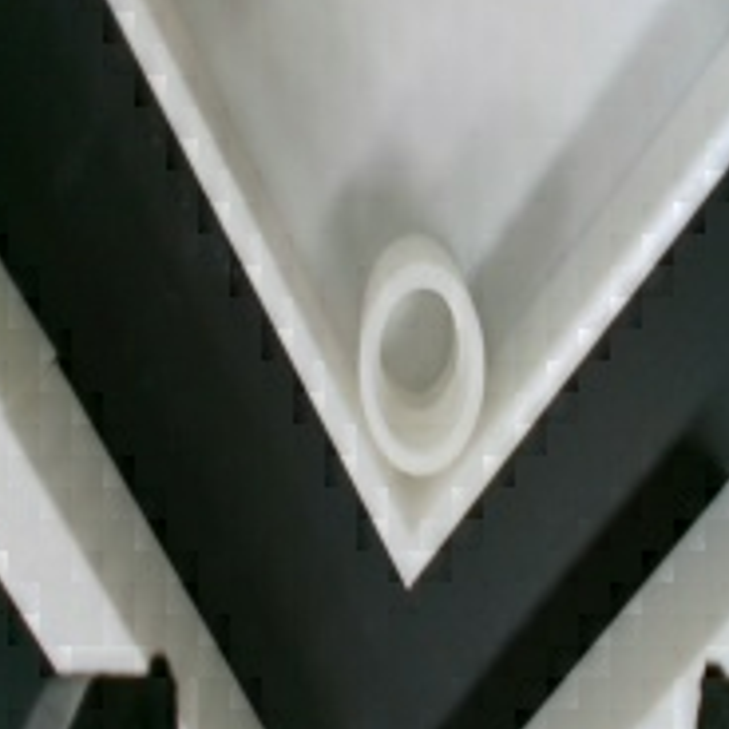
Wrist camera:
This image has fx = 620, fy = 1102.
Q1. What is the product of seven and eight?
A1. Fifty-six

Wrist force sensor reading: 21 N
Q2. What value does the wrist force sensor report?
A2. 21 N

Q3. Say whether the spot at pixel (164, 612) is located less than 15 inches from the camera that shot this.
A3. yes

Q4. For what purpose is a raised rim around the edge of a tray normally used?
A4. It is normally used to keep items from sliding or spilling off the tray.

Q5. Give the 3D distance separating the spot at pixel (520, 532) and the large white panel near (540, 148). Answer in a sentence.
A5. The estimated distance from the large white panel near (540, 148) to the spot at pixel (520, 532) is 2.8 inches.

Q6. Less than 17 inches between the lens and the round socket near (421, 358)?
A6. yes

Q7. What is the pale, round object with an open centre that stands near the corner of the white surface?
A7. It is a short, hollow white cylinder resembling a tube or socket.

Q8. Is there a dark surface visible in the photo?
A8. Yes, a dark surface is visible in the photo.

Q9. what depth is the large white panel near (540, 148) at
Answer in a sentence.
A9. The range from the camera to the large white panel near (540, 148) is 7.3 inches.

